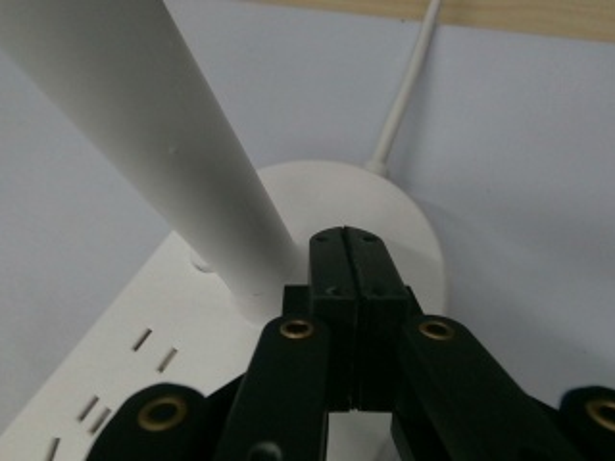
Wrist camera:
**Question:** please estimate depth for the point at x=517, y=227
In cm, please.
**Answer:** 14.8 cm

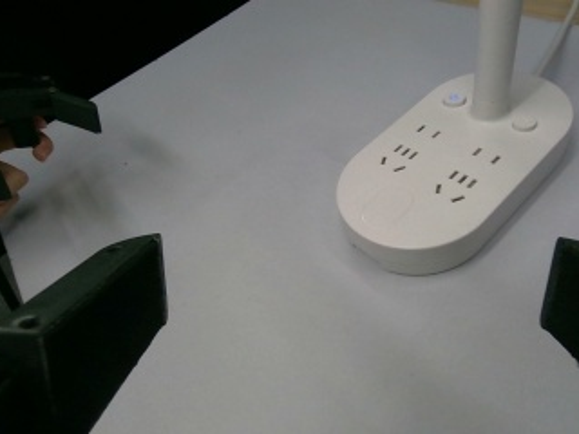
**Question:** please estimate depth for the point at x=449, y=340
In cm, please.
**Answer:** 20.5 cm

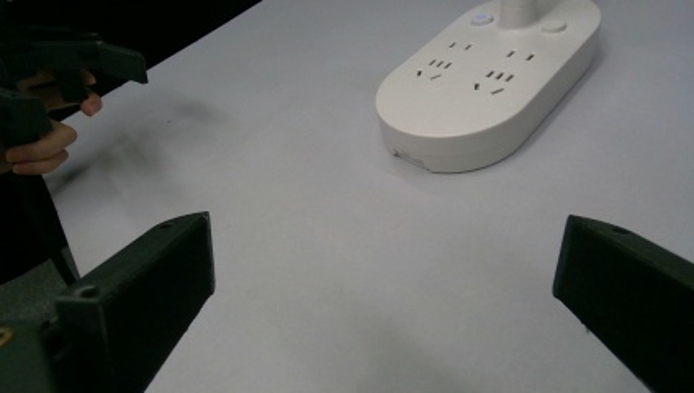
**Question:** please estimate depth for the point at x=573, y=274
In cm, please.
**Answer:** 8.5 cm

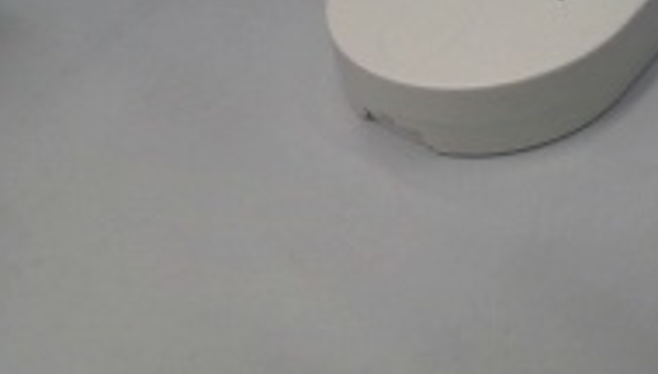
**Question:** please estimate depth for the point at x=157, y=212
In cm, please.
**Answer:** 25.6 cm

